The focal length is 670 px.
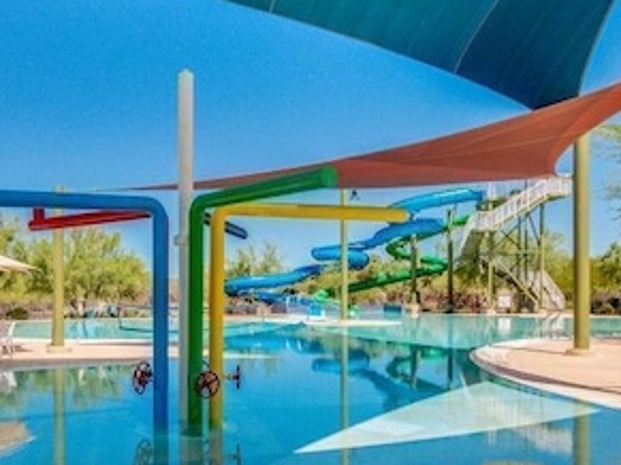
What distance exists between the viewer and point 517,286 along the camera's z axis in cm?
3363

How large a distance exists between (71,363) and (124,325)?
535 inches

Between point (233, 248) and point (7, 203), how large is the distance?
39.3 meters

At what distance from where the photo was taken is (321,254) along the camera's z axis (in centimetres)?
3601

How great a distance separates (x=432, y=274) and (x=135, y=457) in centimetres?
3151

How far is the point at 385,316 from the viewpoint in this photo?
101ft

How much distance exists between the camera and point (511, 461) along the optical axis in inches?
220

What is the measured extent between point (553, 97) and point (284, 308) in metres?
26.6

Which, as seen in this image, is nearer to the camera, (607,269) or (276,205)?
(276,205)

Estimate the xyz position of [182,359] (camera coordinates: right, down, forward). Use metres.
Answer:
(-1.28, 1.27, 6.47)

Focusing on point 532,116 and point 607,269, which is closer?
point 532,116

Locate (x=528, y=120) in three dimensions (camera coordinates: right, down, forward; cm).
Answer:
(190, -98, 664)

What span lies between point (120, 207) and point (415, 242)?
27982 mm

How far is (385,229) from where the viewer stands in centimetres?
3383

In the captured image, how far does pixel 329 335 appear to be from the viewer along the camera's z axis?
64.6 feet

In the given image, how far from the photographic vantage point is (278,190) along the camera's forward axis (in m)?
6.01

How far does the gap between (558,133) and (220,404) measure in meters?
4.59

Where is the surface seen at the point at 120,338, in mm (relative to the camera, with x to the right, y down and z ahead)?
(-5372, 2986, 18162)

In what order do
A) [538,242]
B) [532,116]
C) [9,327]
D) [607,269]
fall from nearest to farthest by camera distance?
[532,116]
[9,327]
[538,242]
[607,269]

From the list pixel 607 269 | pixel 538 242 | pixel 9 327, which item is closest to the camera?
pixel 9 327

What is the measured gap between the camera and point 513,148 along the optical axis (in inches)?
303

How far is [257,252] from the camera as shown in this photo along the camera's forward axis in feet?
150
